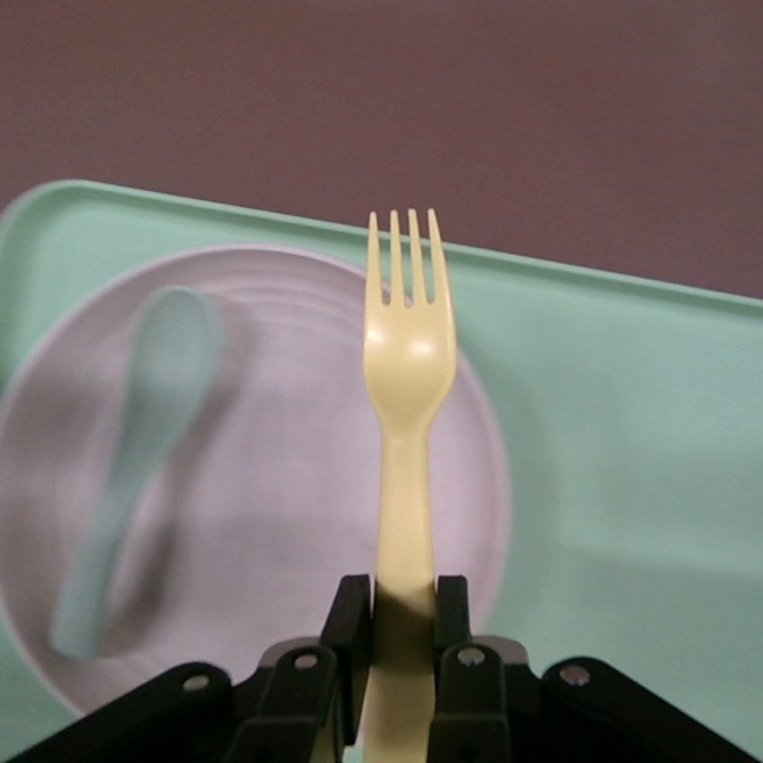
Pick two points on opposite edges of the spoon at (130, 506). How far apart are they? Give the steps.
Real span ≈ 14.3 cm
Endpoints: (87, 658), (192, 290)
Span in pixels = √((192 - 87)² + (658 - 290)²) = 383 px
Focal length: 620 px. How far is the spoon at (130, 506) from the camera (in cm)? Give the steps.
Depth = focal length × real span / span in pixels = 620 × 14.3 / 383 = 23.1 cm
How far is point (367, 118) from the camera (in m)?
0.267
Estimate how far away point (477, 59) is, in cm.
27.0
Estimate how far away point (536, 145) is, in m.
0.268
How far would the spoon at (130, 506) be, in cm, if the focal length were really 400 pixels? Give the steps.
Depth = focal length × real span / span in pixels = 400 × 14.3 / 383 = 14.9 cm
